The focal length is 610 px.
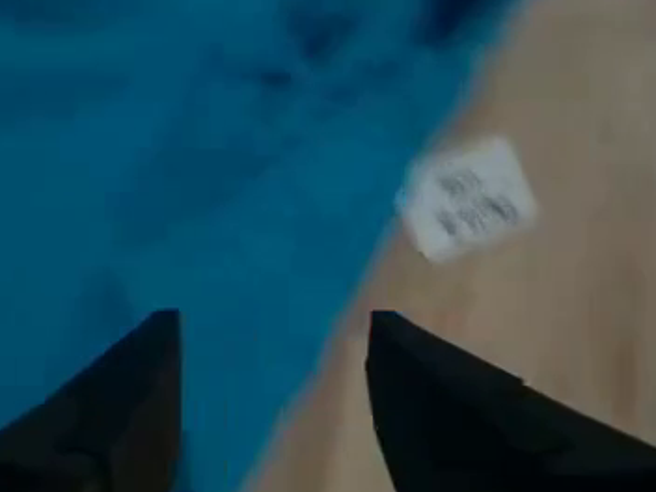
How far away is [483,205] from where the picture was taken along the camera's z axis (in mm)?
258

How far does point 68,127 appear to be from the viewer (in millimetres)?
179

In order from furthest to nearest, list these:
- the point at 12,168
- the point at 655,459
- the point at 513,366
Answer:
1. the point at 513,366
2. the point at 12,168
3. the point at 655,459

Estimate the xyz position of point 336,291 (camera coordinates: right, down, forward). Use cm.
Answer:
(0.2, 1.6, 21.8)

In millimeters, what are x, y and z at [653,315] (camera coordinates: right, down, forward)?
(143, 31, 297)

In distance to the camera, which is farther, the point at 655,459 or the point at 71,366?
the point at 71,366

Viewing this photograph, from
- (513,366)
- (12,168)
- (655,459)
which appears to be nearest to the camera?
(655,459)

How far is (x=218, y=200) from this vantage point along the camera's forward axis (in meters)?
0.201

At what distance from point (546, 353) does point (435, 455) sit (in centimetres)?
19.7

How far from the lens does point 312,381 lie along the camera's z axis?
209mm

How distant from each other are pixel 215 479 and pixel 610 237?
0.205m

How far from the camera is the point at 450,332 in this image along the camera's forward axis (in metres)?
0.240

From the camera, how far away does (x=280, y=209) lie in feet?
0.696

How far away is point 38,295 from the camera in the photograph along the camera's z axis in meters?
0.168

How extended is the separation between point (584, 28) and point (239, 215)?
20.3 cm

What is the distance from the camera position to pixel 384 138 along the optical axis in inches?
9.40

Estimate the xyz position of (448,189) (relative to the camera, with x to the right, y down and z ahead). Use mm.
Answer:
(46, -23, 250)

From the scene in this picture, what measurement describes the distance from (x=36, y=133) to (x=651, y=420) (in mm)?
276

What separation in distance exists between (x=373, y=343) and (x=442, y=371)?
1.9cm

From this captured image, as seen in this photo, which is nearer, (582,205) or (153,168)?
(153,168)

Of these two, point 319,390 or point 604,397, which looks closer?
point 319,390

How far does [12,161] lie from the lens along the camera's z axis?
169 millimetres
